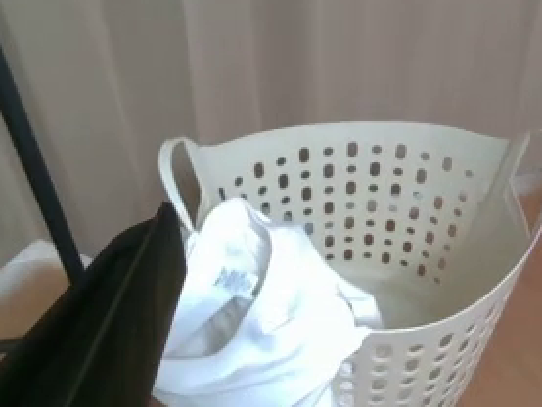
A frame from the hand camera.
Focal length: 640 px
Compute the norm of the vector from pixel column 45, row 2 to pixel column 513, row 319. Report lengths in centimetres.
About 83.6 cm
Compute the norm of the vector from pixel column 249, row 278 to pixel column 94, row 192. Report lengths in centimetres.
About 51.3 cm
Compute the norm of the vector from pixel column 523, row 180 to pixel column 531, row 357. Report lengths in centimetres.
About 31.2 cm
